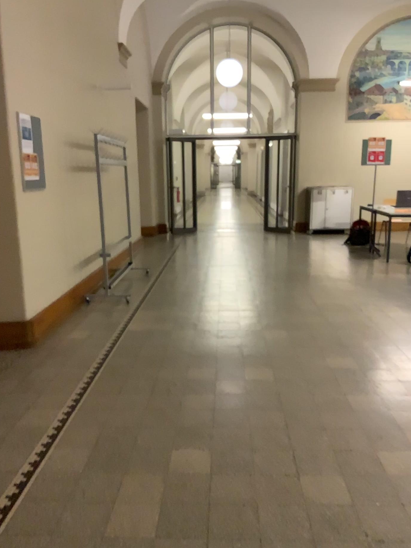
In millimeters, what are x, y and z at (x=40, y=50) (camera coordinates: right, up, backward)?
(-1391, 1884, -4003)

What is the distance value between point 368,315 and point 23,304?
3.03 m

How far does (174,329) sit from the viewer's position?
13.7ft

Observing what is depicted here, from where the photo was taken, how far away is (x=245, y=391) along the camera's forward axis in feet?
9.85

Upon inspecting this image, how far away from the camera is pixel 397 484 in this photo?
2.10m

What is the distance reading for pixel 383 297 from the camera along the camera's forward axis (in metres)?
4.98

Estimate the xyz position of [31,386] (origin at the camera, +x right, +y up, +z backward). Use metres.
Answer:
(-1.13, -0.73, -3.11)

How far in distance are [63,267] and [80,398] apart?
193cm

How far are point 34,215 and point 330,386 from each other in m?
2.66

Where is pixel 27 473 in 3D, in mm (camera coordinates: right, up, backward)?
(-816, -917, -2201)

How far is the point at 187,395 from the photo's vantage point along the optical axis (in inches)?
116

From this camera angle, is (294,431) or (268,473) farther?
(294,431)

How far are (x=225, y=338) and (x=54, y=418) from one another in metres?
1.65

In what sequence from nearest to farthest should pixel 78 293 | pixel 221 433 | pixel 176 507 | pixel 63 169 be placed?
pixel 176 507 < pixel 221 433 < pixel 63 169 < pixel 78 293

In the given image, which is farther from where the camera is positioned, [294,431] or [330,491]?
[294,431]

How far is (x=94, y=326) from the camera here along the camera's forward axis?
4271 millimetres

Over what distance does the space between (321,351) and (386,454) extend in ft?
4.40

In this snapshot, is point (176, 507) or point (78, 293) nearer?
point (176, 507)

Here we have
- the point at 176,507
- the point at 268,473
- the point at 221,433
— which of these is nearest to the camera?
the point at 176,507

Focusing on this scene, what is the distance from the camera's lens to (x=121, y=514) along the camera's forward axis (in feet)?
6.37

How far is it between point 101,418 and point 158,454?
50 centimetres

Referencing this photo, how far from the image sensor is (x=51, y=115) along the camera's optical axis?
4236 mm

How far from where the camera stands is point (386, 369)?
10.8 ft
